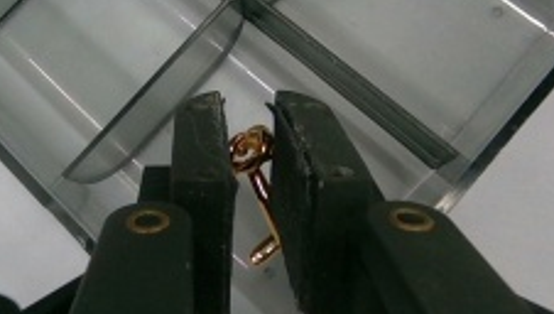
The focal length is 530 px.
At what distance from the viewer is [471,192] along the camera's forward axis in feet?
0.453

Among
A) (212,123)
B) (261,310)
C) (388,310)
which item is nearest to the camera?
(388,310)

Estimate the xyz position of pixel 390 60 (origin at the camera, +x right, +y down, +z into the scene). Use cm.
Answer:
(2.9, -2.6, 14.2)

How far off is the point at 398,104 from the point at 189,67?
54 mm

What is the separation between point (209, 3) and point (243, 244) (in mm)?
67

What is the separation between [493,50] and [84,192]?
0.113 meters

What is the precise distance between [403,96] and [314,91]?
2.2 cm

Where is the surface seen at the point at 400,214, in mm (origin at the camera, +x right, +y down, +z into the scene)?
(16, 7, 72)

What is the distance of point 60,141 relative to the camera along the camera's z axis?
14.2 cm

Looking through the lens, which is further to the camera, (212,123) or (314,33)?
(314,33)

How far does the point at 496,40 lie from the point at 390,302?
10.2 cm

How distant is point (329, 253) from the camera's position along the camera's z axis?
7.5cm

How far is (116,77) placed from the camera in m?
0.144

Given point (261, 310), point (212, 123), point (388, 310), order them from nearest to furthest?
point (388, 310) → point (212, 123) → point (261, 310)

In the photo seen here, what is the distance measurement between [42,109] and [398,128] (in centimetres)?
9.6

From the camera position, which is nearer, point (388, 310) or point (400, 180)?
point (388, 310)

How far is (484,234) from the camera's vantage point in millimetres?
136

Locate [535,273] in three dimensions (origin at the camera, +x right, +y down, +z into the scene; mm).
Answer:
(60, 27, 134)

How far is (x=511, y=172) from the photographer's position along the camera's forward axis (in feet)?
0.454

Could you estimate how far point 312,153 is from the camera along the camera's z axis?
0.077 m

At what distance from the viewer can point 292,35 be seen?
0.454ft

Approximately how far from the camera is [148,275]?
5.8 centimetres

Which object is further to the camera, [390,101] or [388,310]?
[390,101]
